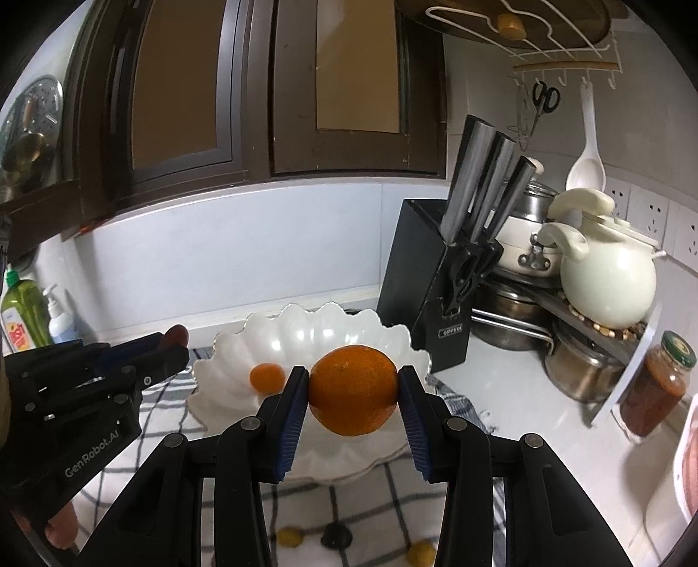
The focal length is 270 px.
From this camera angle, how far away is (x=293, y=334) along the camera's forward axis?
0.399 m

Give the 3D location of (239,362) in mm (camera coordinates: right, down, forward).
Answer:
(-158, 86, 346)

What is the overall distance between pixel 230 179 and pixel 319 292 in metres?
0.276

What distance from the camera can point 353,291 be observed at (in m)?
0.492

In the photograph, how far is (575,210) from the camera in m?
0.239

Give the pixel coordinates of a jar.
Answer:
(654, 388)

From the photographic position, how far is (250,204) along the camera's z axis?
36.4cm

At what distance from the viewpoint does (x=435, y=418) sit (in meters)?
0.078

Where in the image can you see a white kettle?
[606,284]

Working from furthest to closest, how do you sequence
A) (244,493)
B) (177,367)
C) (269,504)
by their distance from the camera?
(269,504) → (177,367) → (244,493)

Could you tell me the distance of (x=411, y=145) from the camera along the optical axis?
0.464m

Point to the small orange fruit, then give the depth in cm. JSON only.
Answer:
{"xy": [266, 377], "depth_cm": 31.5}

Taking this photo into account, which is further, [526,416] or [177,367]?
[526,416]

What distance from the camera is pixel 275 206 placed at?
37.8cm

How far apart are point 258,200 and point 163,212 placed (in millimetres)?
153

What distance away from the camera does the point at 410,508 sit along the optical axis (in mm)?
199

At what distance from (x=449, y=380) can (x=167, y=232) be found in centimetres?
47.9

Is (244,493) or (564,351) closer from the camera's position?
(244,493)

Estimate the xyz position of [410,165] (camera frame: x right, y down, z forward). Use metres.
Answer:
(0.114, -0.271, 0.483)

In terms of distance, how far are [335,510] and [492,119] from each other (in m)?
0.675
